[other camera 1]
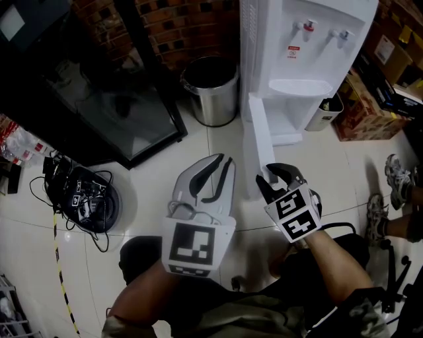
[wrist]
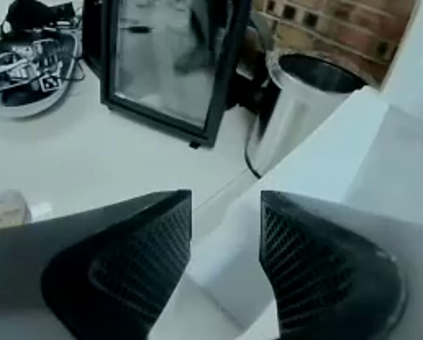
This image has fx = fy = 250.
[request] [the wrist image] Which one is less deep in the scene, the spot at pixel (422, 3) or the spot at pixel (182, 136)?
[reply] The spot at pixel (422, 3)
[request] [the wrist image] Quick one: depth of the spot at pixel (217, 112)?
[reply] 60.9 cm
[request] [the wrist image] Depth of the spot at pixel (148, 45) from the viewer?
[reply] 56.8 cm
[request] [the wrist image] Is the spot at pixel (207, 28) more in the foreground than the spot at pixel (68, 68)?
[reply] Yep
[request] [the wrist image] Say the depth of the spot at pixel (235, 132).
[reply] 77.5 cm
